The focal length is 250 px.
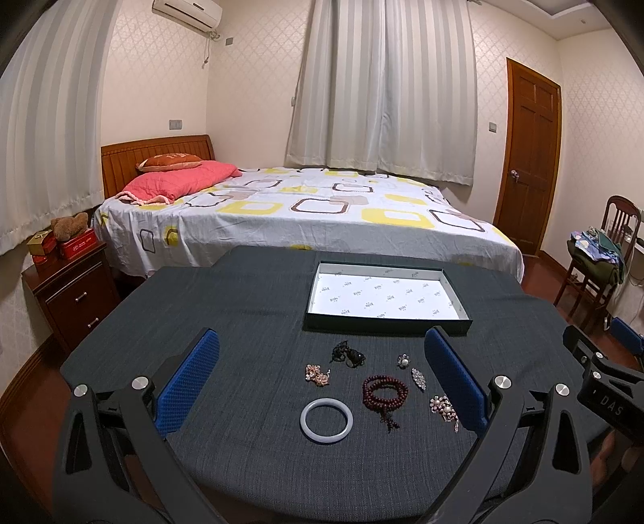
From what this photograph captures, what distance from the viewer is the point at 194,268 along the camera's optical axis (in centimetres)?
62.4

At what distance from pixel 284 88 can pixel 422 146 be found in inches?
51.92

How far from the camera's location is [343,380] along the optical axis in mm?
348

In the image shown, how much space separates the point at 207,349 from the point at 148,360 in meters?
0.372

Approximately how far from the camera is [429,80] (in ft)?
5.045

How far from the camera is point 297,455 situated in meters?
0.235

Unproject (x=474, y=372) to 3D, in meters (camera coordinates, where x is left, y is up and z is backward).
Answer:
(-0.055, -0.040, -0.071)

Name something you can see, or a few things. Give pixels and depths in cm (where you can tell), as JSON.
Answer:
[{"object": "pale bangle", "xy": [326, 414]}, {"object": "dark red bead bracelet", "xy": [384, 392]}, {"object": "bed", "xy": [306, 210], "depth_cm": 94.1}, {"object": "nightstand", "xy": [73, 290]}, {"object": "pearl brooch", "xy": [443, 405], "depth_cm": 29.1}, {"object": "dark cloth table", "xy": [242, 306], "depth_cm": 49.5}]

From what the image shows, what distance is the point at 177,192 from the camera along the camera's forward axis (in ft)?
3.707

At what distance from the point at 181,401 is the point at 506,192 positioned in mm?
2693

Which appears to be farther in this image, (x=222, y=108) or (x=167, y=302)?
(x=222, y=108)

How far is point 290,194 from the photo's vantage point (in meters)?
1.194

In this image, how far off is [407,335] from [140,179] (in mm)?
1573

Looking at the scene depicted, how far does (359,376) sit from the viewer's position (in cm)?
35.4

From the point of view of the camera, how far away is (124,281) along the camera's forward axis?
112.1cm

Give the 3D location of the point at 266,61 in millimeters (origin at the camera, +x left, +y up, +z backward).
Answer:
(517, 1840, -1712)

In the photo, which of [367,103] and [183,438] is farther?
[367,103]

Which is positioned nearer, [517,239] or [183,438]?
[183,438]
